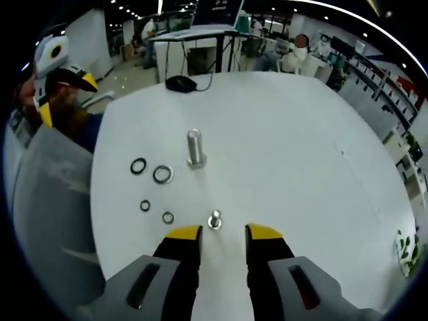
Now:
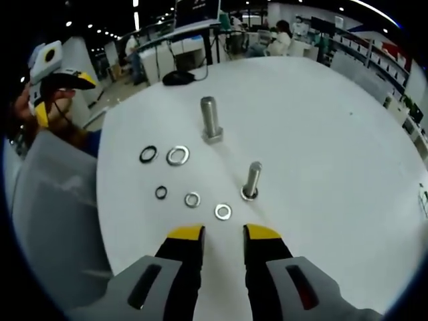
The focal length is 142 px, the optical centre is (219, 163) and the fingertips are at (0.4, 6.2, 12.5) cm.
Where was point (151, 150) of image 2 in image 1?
[141, 163]
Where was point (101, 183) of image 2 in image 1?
[95, 183]
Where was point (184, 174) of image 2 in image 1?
[166, 192]
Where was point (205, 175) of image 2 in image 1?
[183, 198]
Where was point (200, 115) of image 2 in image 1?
[187, 143]
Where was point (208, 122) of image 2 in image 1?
[192, 152]
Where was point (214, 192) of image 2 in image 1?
[187, 215]
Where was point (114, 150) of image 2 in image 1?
[108, 152]
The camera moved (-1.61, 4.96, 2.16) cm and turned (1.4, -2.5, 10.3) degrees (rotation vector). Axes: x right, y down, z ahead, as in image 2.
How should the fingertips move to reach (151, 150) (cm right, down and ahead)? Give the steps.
Same point in image 1: (141, 163)
Lens distortion: significant, but it mostly cancels in the depth
Without the rotation = (141, 163) rotated by (-1.4, 2.5, -10.3) degrees = (150, 180)
Shift in y = 180 − 150 = 30 px
Pixels from centre = 180 − 163 = 17 px
Depth = (focal length × move down − pixels from centre × move ahead) ÷ shift = (142 × 4.96 − 17 × 2.16) ÷ 30 = (704.32 − 36.72) ÷ 30 = 667.6 ÷ 30 = 22.3 cm
Right of the camera ≈ -11.6 cm
Down from the camera ≈ -2.2 cm
From the fingertips = (right, down, depth) − fingertips = (-11.6, -2.2, 22.3) − (0.4, 6.2, 12.5) = (-12.0, -8.4, 9.8) cm
Would the fingertips close on that exact spot? no
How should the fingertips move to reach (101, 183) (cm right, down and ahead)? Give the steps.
Same point in image 1: (95, 183)
Lens distortion: too large to triangulate
Estimated depth ≈ 18.5 cm
Right of the camera ≈ -20.8 cm
Down from the camera ≈ 3.6 cm
From the fingertips = (right, down, depth) − fingertips = (-20.8, 3.6, 18.5) − (0.4, 6.2, 12.5) = (-21.2, -2.6, 6.0) cm
Would the fingertips close on that exact spot? no
